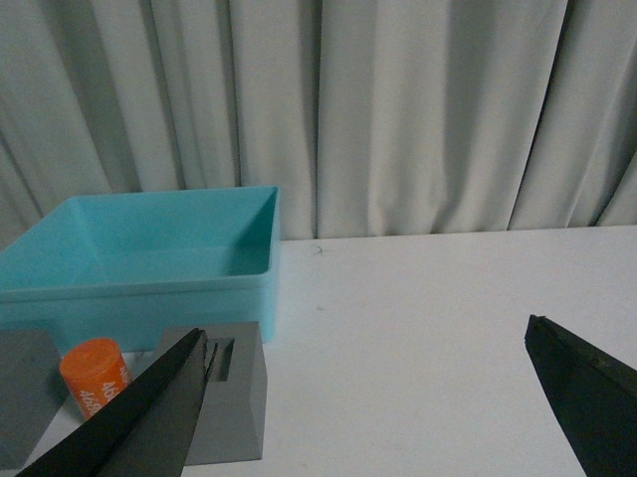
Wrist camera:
How far from the camera would you say the surface at (x=129, y=444) is?
(A) 66 millimeters
(B) 114 millimeters
(C) 197 millimeters
A

Depth to the surface at (x=462, y=317), please.
(A) 873 millimeters
(B) 491 millimeters
B

Could you estimate how far the surface at (x=449, y=139) is from the camera?
(A) 4772 millimeters
(B) 2367 millimeters
(C) 582 millimeters
(D) 1174 millimeters
C

What's the distance from my viewpoint to the surface at (x=343, y=346)?
(A) 457 millimeters
(B) 252 millimeters
A

Depth reading at the surface at (x=588, y=326)?
(A) 1434 millimeters
(B) 473 millimeters
(C) 271 millimeters
(D) 823 millimeters
B

